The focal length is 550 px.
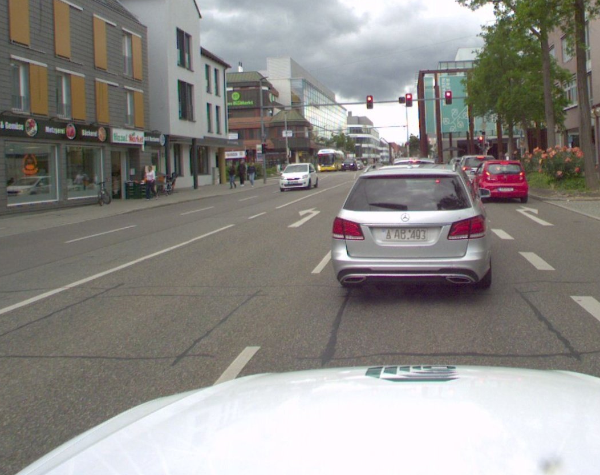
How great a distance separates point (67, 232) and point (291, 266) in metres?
9.48

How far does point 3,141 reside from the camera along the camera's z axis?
20531 mm

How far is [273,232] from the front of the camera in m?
12.2

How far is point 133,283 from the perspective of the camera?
7.71m

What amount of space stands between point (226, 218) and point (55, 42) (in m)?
12.2

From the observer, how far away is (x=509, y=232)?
1076 cm

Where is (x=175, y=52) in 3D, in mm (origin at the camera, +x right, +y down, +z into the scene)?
(-7158, -10988, 33750)

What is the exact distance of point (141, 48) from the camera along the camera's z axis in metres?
29.8

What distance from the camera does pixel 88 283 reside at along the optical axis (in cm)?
782

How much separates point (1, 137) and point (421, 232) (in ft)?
61.2

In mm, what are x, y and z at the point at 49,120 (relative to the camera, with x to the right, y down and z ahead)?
(-9234, -4570, 22868)

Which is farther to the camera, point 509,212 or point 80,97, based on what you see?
point 80,97

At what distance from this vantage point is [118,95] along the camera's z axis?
2760 centimetres

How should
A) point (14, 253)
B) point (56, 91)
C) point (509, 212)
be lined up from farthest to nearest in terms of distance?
point (56, 91) > point (509, 212) > point (14, 253)

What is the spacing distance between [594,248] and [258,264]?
5.41 metres

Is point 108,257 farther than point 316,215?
No

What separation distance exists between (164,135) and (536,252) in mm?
26614

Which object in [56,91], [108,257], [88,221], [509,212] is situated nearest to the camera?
[108,257]

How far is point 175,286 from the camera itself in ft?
24.1

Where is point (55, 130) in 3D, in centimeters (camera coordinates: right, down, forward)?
(-909, -421, 2304)

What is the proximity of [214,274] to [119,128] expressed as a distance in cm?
2172

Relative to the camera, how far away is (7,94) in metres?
20.6
